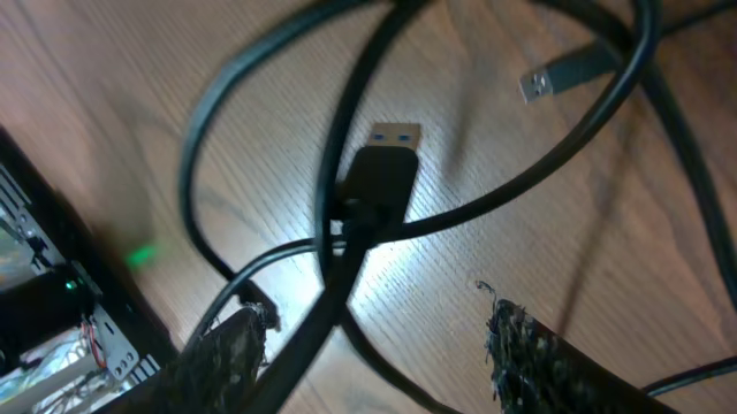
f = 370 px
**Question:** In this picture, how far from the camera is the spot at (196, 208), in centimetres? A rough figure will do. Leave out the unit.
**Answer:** 31

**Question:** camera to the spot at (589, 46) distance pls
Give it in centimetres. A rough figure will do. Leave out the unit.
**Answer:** 17

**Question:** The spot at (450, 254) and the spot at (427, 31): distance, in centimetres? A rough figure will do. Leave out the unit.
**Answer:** 13

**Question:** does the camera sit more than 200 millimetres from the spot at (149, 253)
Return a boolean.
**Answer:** True

